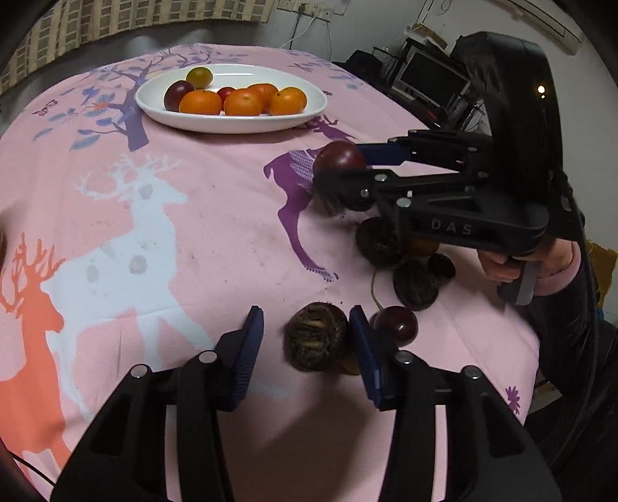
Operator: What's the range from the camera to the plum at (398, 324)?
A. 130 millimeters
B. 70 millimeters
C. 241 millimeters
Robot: A
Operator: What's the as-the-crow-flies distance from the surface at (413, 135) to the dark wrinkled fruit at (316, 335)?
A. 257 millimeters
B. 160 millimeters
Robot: B
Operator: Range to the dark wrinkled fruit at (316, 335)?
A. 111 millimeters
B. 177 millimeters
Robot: A
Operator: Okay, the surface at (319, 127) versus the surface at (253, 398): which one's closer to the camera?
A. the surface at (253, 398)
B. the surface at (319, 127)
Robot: A
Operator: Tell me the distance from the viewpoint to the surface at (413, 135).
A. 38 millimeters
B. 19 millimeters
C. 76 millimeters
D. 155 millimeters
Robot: D
